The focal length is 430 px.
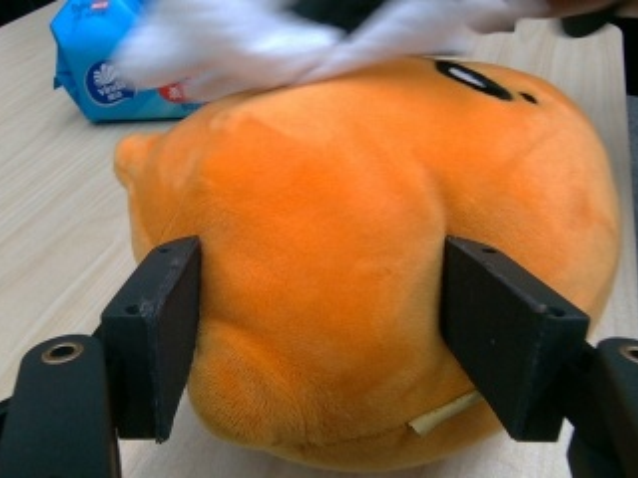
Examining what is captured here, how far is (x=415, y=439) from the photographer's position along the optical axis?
0.09 metres

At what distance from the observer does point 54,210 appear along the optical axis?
0.767 feet

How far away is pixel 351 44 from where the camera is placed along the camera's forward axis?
0.380ft

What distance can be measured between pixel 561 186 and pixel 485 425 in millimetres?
54

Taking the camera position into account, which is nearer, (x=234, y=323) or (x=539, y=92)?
(x=234, y=323)

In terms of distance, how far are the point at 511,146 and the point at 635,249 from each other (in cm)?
13.8

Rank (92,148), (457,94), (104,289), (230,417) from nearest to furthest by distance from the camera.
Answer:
(230,417)
(457,94)
(104,289)
(92,148)

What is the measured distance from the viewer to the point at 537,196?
0.315 ft

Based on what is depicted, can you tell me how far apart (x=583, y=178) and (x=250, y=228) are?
0.07 m

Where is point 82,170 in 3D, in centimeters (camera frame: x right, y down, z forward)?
(-14.8, -4.3, 25.8)

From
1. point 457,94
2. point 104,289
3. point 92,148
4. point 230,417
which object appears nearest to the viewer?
point 230,417

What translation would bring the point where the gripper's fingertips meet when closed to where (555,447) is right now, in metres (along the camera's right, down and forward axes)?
(0.073, 0.057, 0.025)

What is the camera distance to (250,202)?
0.09 m

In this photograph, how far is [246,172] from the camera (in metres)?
0.09

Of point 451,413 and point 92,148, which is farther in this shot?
point 92,148

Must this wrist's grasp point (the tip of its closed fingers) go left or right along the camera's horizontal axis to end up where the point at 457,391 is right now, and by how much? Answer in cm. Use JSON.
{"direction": "right", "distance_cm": 2.8}

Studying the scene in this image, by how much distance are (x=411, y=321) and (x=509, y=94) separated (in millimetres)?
61

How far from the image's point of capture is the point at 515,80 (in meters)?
0.11

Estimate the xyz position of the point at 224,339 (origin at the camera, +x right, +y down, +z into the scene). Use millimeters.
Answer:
(-19, 20, 86)

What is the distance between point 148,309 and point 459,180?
6.7 centimetres

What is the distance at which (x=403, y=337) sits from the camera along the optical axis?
0.09 metres

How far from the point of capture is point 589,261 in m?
0.10

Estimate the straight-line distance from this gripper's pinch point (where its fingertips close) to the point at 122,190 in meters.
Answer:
0.18

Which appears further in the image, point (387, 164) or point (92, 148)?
point (92, 148)

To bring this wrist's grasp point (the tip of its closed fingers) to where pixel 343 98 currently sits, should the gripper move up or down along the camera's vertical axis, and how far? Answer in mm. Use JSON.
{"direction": "up", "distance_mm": 43}

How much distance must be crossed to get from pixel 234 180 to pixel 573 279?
0.07 meters

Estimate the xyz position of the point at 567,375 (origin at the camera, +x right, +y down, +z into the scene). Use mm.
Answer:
(38, 21, 69)
